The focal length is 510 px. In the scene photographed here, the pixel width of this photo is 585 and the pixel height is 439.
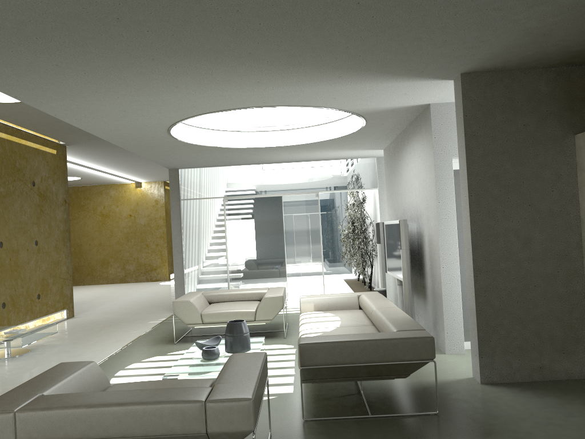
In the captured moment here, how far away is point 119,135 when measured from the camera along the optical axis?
6.24 meters

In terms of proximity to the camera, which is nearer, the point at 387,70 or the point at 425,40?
the point at 425,40

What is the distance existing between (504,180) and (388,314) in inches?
62.2

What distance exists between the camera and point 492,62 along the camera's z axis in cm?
417

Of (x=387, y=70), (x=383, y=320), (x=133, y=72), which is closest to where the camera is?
(x=133, y=72)

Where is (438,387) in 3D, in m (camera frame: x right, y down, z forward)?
(1.25, 1.44, 4.33)

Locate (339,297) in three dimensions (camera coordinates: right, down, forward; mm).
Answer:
(577, 966, 6275)

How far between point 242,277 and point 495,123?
5.99 meters

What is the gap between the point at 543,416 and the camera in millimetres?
3584

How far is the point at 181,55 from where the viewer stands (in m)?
3.60

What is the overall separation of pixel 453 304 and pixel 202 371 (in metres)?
2.72

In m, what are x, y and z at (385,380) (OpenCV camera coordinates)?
(0.84, 1.47, 4.61)

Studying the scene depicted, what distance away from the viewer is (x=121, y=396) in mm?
2687

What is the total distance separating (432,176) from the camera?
18.2 ft

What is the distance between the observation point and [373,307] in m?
5.22

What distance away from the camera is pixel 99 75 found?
12.9 feet

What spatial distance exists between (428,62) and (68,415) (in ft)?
11.5

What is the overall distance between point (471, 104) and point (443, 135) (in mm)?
1048

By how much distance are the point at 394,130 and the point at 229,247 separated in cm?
399

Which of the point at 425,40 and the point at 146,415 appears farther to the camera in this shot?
the point at 425,40

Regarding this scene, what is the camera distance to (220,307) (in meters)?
6.91

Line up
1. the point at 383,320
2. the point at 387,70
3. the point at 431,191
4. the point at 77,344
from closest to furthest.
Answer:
the point at 387,70, the point at 383,320, the point at 431,191, the point at 77,344

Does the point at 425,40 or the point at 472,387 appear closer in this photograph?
the point at 425,40
